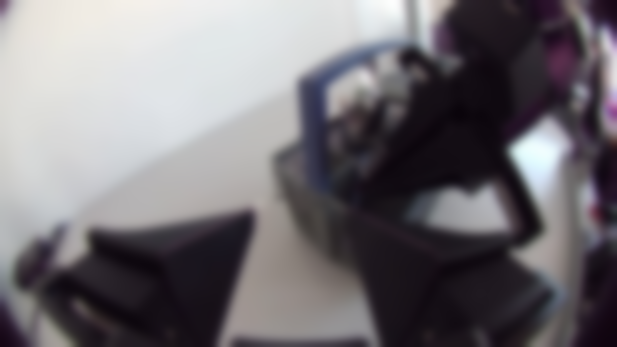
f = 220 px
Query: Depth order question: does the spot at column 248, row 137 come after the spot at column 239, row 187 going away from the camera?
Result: yes
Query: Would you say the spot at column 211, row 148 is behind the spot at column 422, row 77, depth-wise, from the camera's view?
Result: yes
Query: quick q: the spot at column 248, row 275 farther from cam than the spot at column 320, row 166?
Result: yes
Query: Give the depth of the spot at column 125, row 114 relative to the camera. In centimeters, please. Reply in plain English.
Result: The distance between the lens and the spot at column 125, row 114 is 44.5 cm.
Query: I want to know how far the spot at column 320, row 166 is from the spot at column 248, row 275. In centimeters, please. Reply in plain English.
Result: The spot at column 248, row 275 lies at a distance from the spot at column 320, row 166 of about 18.0 cm.
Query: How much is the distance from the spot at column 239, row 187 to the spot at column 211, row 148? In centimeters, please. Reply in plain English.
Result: The direct distance between the spot at column 239, row 187 and the spot at column 211, row 148 works out to 20.4 cm.
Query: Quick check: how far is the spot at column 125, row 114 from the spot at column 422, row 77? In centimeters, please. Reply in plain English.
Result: The segment joining the spot at column 125, row 114 and the spot at column 422, row 77 has a length of 64.3 cm.
